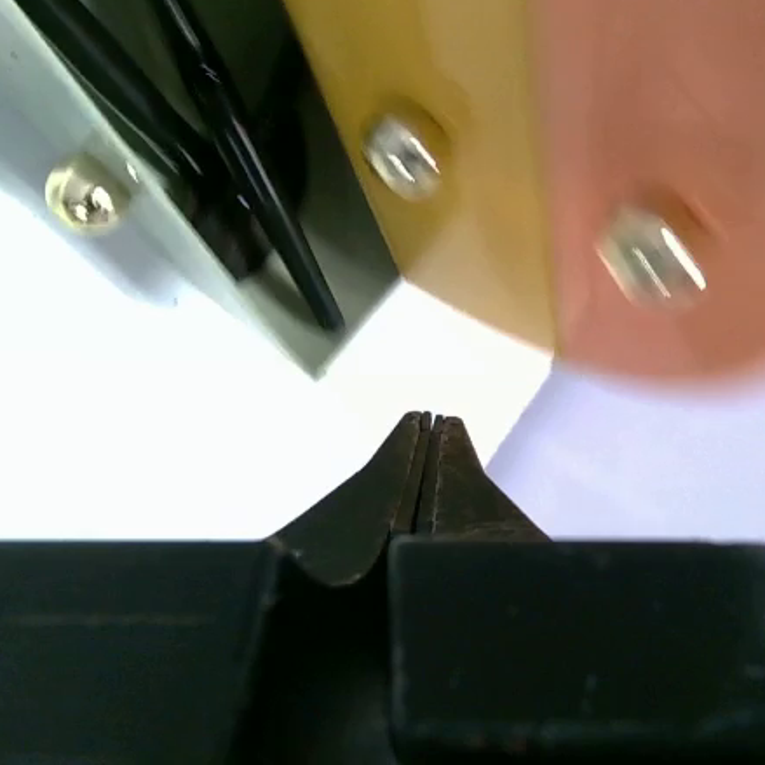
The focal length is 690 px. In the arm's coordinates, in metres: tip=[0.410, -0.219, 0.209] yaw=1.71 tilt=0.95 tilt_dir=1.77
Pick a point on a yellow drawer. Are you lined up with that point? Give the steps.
Yellow drawer: at (419, 68)
Going straight down, the gripper lands at: (79, 218)
Offset right in the image ≈ 0.060 m
Offset up in the image ≈ 0.045 m
Image right, in the arm's axes = (cos(yaw), sin(yaw)) = (cos(1.71), sin(1.71)) = (-0.139, 0.990)
Image up, in the arm's axes = (-sin(yaw), cos(yaw)) = (-0.990, -0.139)
Move = offset right × image right + offset up × image up = 0.060 × (-0.139, 0.990) + 0.045 × (-0.990, -0.139) = (-0.053, 0.053) m
Goal = tip + move = (0.410, -0.219) + (-0.053, 0.053) = (0.357, -0.166) m
Length of the move = √((-0.053)² + 0.053²) = 0.075 m
Lined up (within 0.02 m)? 0.075 ≥ 0.02, so no
